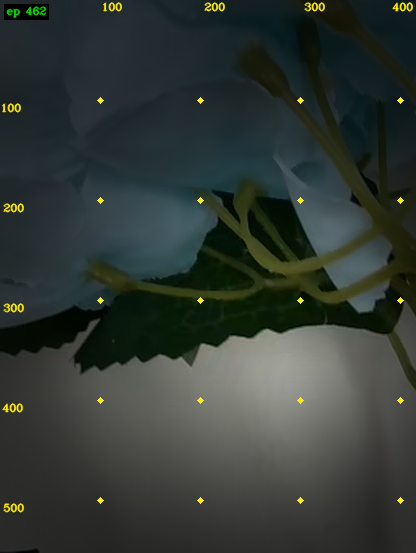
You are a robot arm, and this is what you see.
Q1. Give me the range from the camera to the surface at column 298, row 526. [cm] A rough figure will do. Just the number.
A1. 16

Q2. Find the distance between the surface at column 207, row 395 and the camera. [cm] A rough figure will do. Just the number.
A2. 16

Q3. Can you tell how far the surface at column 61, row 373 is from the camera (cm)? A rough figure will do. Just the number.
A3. 18

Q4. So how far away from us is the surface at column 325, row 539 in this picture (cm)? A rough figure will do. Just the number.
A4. 16

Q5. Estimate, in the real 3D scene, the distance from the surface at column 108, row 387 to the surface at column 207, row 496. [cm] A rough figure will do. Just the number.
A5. 5

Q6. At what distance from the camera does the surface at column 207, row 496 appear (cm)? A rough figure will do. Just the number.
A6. 17

